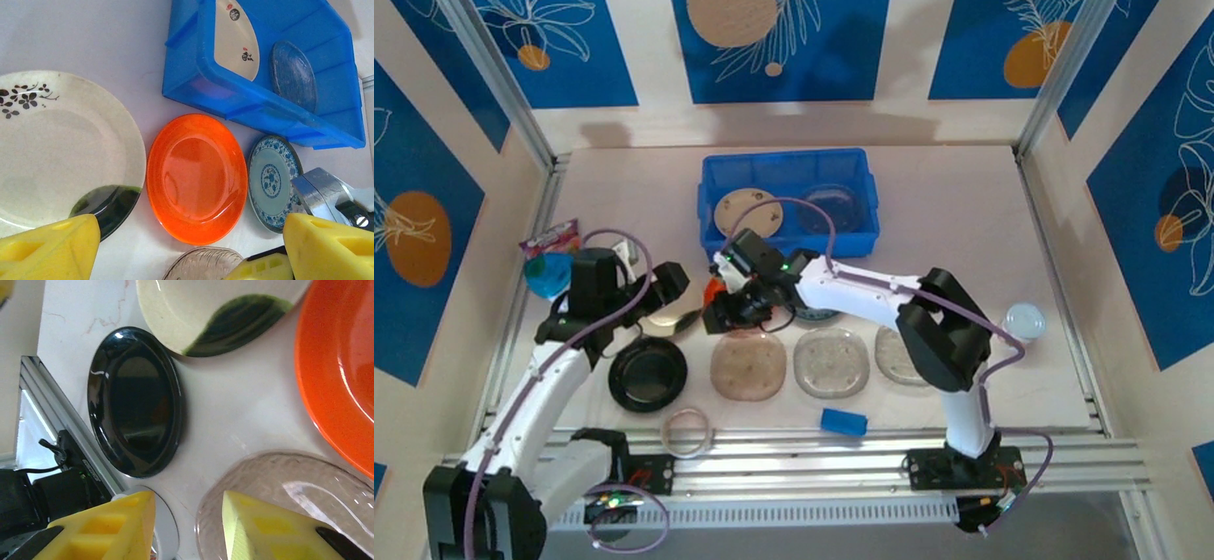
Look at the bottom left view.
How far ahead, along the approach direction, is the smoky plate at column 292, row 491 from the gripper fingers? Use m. 0.047 m
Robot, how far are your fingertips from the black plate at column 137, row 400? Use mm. 157 mm
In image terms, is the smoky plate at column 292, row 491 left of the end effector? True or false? False
